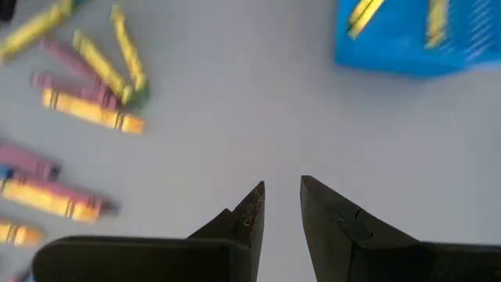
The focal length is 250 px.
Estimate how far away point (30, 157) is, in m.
0.21
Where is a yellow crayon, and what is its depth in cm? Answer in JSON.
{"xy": [65, 103], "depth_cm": 21.5}
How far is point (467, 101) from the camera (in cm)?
21.8
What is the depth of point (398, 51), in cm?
18.2
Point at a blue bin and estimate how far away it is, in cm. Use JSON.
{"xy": [387, 49], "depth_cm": 18.2}
